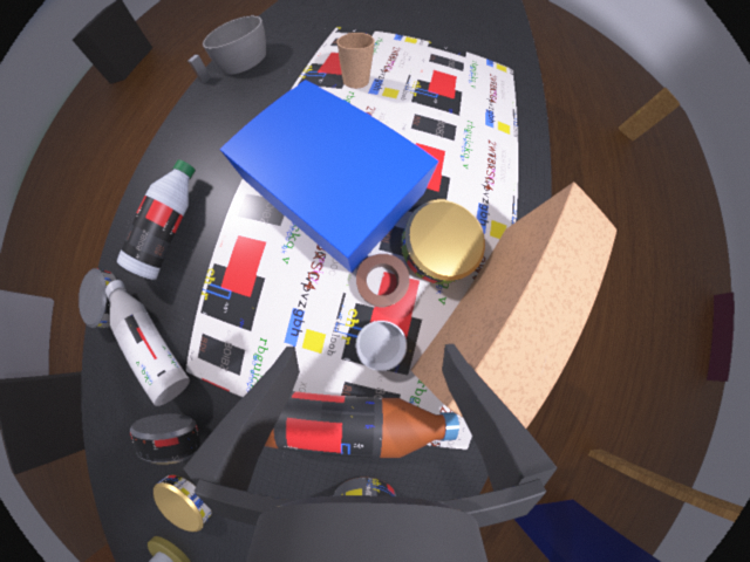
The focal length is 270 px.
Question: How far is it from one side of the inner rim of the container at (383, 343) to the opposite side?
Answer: 0.045 metres

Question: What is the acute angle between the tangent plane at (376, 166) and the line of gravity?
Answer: 90 degrees

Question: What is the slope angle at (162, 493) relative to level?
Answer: 1 degree

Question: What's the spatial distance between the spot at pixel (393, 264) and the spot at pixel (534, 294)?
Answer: 0.143 metres

